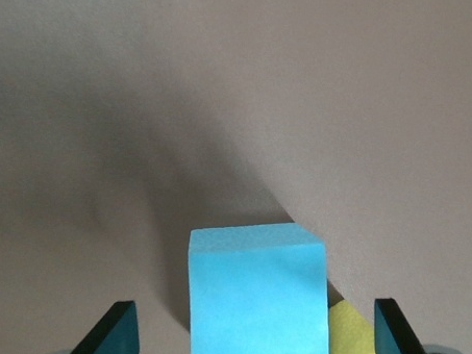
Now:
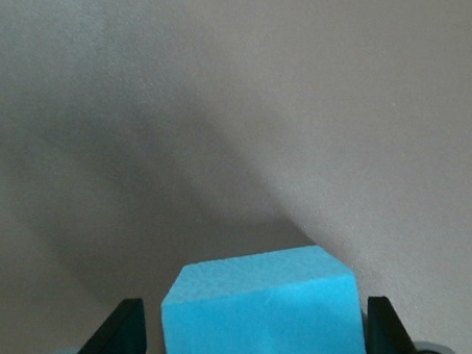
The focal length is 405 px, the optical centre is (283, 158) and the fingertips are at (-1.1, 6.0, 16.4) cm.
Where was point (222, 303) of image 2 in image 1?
[231, 256]
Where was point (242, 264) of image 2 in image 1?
[239, 232]
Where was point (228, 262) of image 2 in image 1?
[227, 230]
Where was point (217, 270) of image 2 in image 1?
[220, 234]
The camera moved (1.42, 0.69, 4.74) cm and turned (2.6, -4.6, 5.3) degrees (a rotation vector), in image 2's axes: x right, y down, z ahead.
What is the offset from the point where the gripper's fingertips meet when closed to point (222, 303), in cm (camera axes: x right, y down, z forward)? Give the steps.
In image 1: (231, 256)
Lens distortion: small
Corrected for the turn = (231, 256) rotated by (-2.6, 4.6, -5.3) degrees = (273, 278)
Parallax in x = 273 - 222 = 51 px
Pixels from centre = 273 - 283 = -10 px
Depth = (focal length · move right - pixels from centre · move ahead) / parallax = (405 · 1.42 - (-10) · 4.74) / 51 = (575.1 - (-47.4)) / 51 = 622.5 / 51 = 12.2 cm
Right of the camera = (x - centre x) · depth / focal length = (222 - 283) · 12.2 / 405 = -1.8 cm
Down from the camera = (y - centre y) · depth / focal length = (303 - 158) · 12.2 / 405 = 4.4 cm
Offset = (right, down, depth) - fingertips = (-1.8, 4.4, 12.2) - (-1.1, 6.0, 16.4) = (-0.7, -1.6, -4.2) cm
Is that point where the fingertips would close? no
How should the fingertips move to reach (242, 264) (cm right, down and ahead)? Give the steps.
In image 1: (239, 232)
Lens distortion: small
Corrected for the turn = (239, 232) rotated by (-2.6, 4.6, -5.3) degrees = (279, 253)
Parallax in x = 279 - 242 = 37 px
Pixels from centre = 279 - 283 = -4 px
Depth = (focal length · move right - pixels from centre · move ahead) / parallax = (405 · 1.42 - (-4) · 4.74) / 37 = (575.1 - (-18.96)) / 37 = 594.06 / 37 = 16.1 cm
Right of the camera = (x - centre x) · depth / focal length = (242 - 283) · 16.1 / 405 = -1.6 cm
Down from the camera = (y - centre y) · depth / focal length = (264 - 158) · 16.1 / 405 = 4.2 cm
Offset = (right, down, depth) - fingertips = (-1.6, 4.2, 16.1) - (-1.1, 6.0, 16.4) = (-0.5, -1.8, -0.3) cm
Is that point where the fingertips would close? maybe
